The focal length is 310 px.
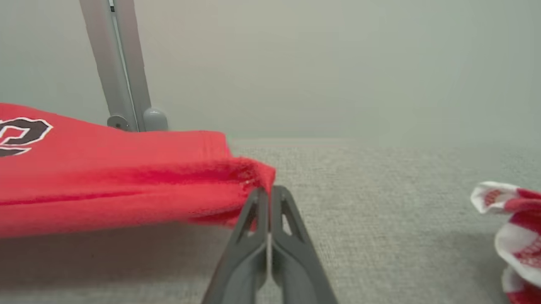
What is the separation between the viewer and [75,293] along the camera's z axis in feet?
0.40

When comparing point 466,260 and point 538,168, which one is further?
point 538,168

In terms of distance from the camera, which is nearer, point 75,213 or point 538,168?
point 75,213

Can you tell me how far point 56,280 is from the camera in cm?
12.7

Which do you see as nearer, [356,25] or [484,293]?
[484,293]

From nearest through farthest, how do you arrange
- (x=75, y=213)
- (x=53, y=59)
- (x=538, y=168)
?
(x=75, y=213)
(x=538, y=168)
(x=53, y=59)

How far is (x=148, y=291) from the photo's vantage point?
128mm

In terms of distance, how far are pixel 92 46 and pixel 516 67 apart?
0.72 meters

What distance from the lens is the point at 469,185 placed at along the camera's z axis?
222mm

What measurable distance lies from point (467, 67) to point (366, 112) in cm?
18.7

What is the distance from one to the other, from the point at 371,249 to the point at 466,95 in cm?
55.6

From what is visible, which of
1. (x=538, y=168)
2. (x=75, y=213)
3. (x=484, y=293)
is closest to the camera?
(x=75, y=213)

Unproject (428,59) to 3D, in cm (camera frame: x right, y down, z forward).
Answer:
(26.9, -15.7, 54.7)

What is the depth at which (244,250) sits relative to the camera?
0.245 ft

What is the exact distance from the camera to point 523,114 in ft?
2.06

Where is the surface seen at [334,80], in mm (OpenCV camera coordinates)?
(109, -123, 550)

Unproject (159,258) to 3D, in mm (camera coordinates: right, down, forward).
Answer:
(-53, 51, 142)

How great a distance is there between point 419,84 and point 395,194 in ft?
1.43

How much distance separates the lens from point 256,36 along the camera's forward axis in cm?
49.7

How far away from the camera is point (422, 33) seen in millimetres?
522

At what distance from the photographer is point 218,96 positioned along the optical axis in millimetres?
543

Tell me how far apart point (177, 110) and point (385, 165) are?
40.8cm

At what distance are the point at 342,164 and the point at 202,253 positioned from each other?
0.13m
